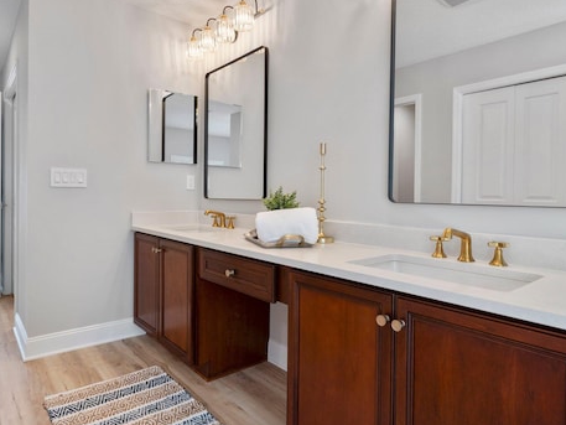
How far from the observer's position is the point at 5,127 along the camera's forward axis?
353 cm

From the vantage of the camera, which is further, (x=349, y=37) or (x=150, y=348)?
(x=150, y=348)

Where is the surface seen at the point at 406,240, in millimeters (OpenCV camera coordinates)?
(520, 118, 1665)

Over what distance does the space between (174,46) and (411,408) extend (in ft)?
8.93

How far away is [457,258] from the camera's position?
4.81 ft

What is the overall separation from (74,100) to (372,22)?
1836mm

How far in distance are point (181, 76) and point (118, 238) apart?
128cm

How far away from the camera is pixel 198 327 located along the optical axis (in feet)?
6.70

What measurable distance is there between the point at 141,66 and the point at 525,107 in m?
2.34

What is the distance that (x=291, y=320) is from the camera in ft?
4.70

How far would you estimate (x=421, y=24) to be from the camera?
161 cm

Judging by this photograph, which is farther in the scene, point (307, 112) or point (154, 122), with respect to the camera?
point (154, 122)

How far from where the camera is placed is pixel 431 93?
1.58 meters

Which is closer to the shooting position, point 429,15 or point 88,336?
point 429,15

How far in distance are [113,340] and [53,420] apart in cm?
95

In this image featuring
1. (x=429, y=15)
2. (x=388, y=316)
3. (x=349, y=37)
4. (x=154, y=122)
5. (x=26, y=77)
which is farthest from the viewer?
(x=154, y=122)

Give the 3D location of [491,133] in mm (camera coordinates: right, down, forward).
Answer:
(741, -286, 1411)

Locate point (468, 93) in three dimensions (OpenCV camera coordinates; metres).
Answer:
(0.69, -0.45, 1.47)

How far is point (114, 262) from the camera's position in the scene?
2623mm

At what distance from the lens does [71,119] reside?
2.36m

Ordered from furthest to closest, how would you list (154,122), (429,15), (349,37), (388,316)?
(154,122), (349,37), (429,15), (388,316)

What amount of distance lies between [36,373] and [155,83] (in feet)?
6.47

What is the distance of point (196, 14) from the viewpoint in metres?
2.73
